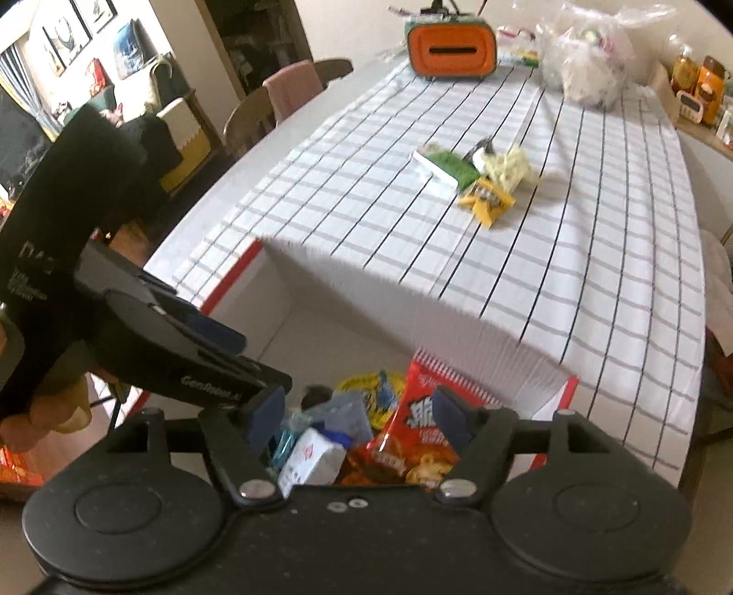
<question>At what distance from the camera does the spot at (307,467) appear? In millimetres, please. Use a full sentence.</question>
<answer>The depth of the spot at (307,467) is 225 mm.</answer>
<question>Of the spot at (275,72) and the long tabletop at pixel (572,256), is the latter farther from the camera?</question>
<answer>No</answer>
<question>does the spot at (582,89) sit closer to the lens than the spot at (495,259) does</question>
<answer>No</answer>
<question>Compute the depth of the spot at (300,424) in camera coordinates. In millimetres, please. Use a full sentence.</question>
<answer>Along the camera's viewing axis, the spot at (300,424) is 275 mm out.</answer>
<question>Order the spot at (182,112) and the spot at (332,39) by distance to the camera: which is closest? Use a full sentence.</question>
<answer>Of the spot at (182,112) and the spot at (332,39), the camera is closer to the spot at (332,39).</answer>
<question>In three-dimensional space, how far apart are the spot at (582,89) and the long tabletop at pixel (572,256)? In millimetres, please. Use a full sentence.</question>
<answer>Measured point to point, the spot at (582,89) and the long tabletop at pixel (572,256) are 435 mm apart.</answer>
